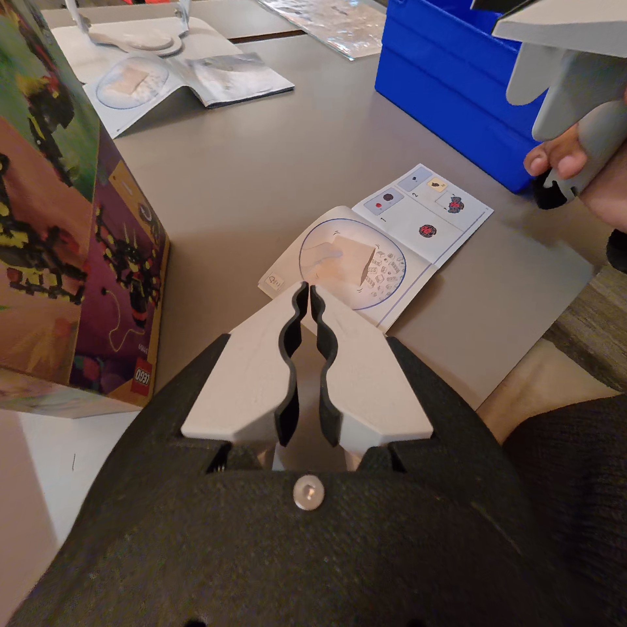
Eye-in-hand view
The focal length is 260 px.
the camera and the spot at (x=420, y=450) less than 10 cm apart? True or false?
True

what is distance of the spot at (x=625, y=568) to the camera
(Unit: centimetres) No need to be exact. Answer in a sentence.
The estimated depth of the spot at (x=625, y=568) from the camera is 13 cm.

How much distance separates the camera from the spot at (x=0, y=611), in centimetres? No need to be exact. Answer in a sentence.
The spot at (x=0, y=611) has a depth from the camera of 12 cm.

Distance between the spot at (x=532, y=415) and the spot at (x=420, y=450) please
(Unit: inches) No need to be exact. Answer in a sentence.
The actual distance between the spot at (x=532, y=415) and the spot at (x=420, y=450) is close to 9 in.

